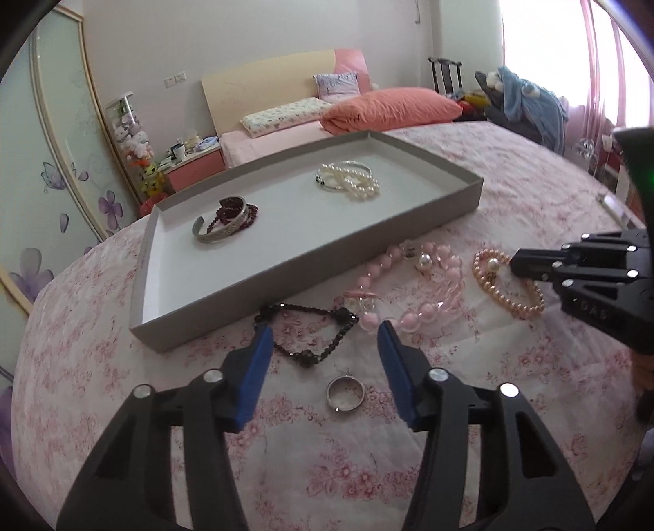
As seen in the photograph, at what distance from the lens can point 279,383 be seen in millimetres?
135

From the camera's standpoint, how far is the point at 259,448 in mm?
107

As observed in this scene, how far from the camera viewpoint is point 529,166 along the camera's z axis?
0.970ft

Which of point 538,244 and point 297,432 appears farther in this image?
point 538,244

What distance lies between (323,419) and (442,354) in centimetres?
7.9

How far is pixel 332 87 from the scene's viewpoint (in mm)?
1741

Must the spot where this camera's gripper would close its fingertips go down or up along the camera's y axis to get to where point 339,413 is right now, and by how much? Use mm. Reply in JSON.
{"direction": "down", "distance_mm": 44}

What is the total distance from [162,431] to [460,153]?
0.447 meters

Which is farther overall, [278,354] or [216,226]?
[216,226]

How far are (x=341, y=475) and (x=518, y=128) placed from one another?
7.023 feet

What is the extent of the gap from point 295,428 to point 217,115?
84.79 inches

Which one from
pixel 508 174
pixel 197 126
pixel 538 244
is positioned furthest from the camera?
pixel 197 126

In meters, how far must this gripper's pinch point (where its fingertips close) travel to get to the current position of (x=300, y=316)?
0.040

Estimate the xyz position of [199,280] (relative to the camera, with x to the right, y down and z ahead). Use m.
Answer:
(-0.112, 0.012, 0.203)

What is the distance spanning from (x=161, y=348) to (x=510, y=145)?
62.6 cm

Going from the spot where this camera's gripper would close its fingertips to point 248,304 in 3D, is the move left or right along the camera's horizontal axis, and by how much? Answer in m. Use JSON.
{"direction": "left", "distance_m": 0.052}

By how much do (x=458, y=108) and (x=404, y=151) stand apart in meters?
1.280

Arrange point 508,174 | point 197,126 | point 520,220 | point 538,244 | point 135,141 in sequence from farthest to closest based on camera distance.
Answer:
point 197,126 > point 135,141 > point 508,174 > point 520,220 > point 538,244

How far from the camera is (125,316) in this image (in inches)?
7.21

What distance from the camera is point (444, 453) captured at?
0.137 ft

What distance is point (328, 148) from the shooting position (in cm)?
32.9

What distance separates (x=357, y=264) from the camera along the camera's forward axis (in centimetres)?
18.6

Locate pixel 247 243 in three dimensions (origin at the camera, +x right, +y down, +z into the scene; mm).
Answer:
(-73, -22, 228)

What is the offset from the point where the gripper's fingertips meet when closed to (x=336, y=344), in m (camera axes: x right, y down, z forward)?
(0.006, 0.012, 0.016)

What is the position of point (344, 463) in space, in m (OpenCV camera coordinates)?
(0.009, 0.100, 0.098)

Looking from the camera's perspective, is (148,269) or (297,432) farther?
(148,269)

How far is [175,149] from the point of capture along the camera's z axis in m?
1.517
